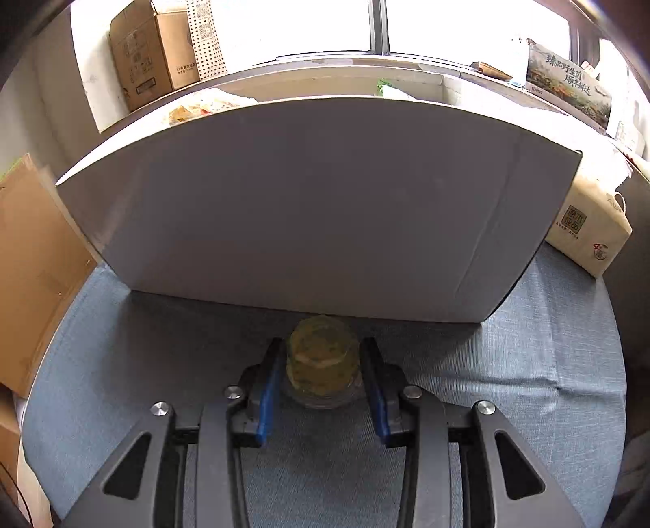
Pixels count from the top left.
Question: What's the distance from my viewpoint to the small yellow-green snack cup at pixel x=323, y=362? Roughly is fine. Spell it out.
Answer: five inches

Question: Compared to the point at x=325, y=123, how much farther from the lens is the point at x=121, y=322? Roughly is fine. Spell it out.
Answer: four inches

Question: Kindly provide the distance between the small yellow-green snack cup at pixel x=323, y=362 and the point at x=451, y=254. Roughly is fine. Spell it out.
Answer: three inches

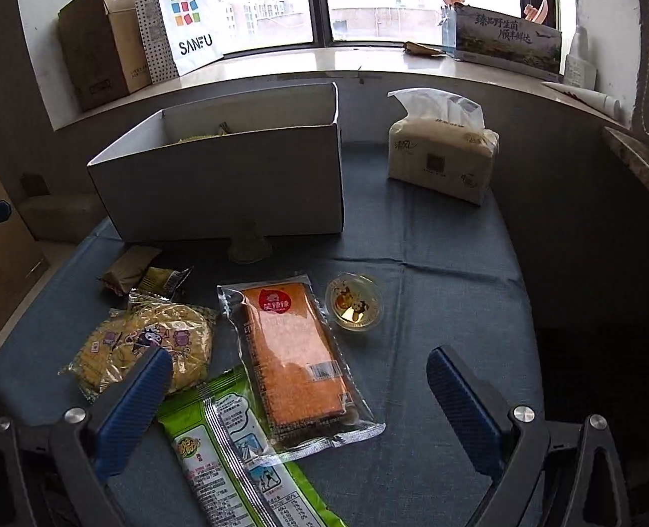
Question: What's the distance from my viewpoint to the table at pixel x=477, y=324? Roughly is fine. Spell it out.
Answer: nine inches

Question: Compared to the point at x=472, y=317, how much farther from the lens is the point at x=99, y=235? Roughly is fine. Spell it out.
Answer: five inches

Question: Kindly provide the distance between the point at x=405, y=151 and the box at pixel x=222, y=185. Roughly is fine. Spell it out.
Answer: nine inches

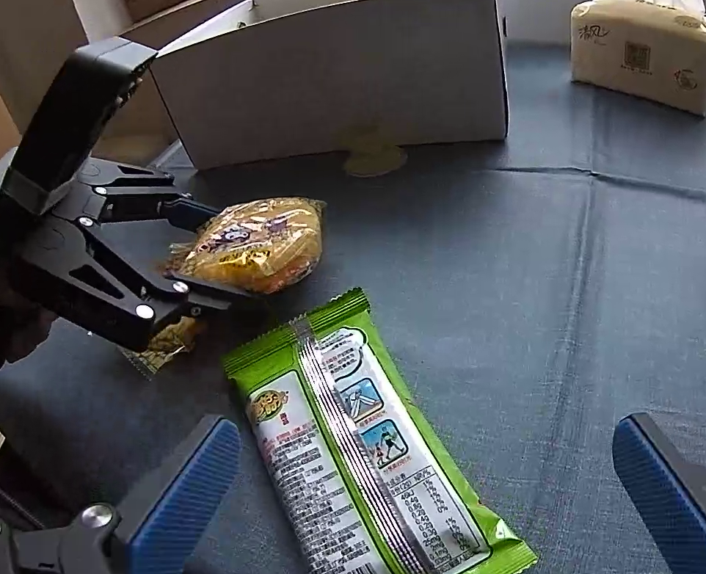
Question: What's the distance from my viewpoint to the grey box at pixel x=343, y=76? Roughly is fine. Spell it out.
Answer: twelve inches

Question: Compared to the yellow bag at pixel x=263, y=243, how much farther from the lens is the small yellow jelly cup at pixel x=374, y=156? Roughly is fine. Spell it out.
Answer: four inches

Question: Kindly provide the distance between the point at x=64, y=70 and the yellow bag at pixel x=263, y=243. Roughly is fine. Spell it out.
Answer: five inches

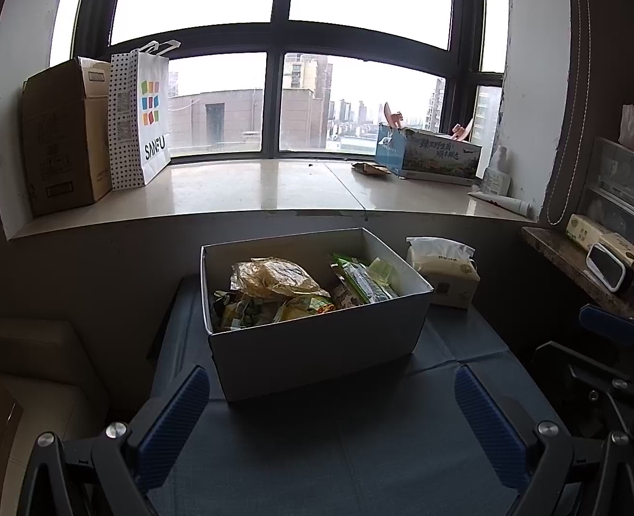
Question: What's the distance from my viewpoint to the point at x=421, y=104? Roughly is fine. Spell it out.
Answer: forty-two inches

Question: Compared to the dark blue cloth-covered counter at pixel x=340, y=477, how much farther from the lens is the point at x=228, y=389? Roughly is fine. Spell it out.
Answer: three inches

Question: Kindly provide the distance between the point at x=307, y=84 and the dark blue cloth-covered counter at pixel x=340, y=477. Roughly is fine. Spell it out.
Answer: forty-four inches

